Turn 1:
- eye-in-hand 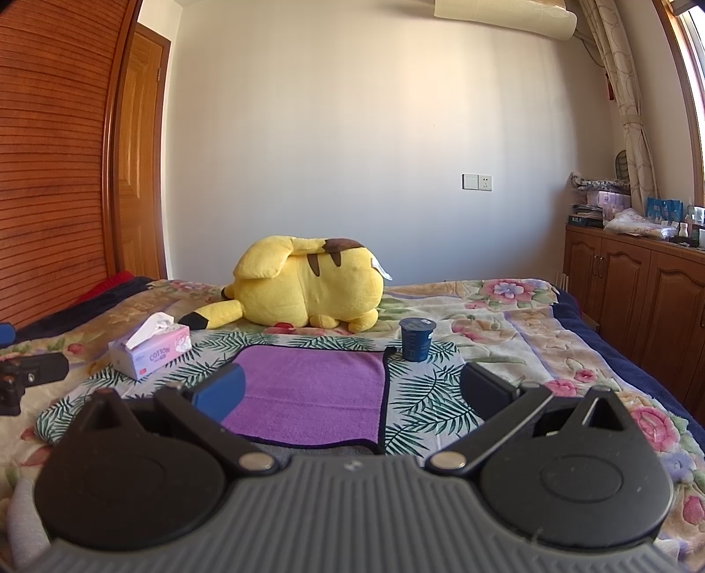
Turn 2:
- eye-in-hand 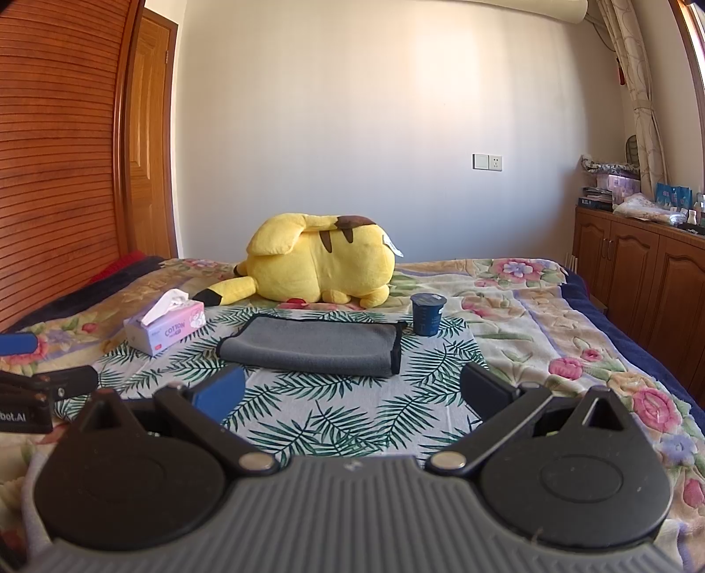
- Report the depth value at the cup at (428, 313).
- Approximately 0.58 metres.
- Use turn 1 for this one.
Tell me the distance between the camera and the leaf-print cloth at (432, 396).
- Approximately 0.47 metres.
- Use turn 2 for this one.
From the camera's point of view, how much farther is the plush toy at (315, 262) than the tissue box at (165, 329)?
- Approximately 0.28 metres.
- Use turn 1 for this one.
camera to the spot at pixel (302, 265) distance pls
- Approximately 0.81 metres.
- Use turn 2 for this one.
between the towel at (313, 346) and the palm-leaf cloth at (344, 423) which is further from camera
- The towel.
